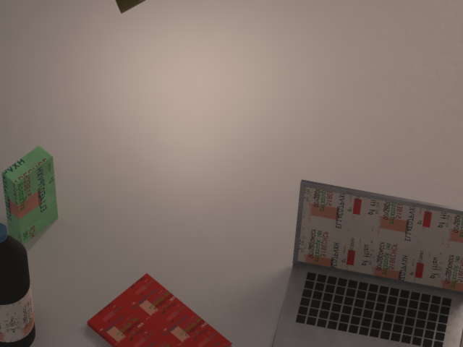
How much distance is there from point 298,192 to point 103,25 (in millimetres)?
560

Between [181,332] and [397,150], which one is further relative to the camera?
[397,150]

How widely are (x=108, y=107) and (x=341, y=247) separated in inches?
22.90

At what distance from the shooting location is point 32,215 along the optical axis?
390.5cm

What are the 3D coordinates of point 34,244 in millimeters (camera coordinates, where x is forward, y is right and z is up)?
(3941, -360, -130)

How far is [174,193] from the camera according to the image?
4017mm

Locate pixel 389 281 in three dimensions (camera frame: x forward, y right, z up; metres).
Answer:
(3.885, 0.285, -0.195)

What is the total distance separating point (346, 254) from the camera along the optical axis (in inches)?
152.17

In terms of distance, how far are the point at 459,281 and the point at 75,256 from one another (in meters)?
0.695

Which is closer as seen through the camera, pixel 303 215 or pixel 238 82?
pixel 303 215

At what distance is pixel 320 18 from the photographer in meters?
4.289

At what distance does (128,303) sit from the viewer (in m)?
3.849

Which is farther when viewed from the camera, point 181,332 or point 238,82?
point 238,82

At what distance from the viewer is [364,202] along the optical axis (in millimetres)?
3775

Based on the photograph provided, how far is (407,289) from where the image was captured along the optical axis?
12.714 ft

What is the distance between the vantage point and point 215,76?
13.759 ft

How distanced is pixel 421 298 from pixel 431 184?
271 millimetres
